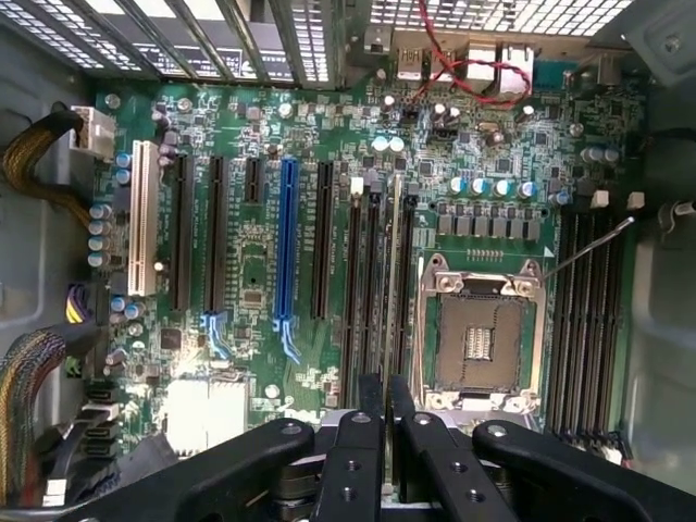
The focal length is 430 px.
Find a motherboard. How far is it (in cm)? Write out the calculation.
Position in the image: (294, 244)
Endpoints: (96, 272), (632, 243)
Span in the image = √((632 - 96)² + (272 - 243)²) = 537 px
True span ≈ 31.6 cm
Distance = focal length × true span / span in the image = 430 × 31.6 / 537 = 25.3 cm
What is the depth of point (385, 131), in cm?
24.7
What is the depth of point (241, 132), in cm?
24.6
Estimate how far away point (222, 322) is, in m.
0.248
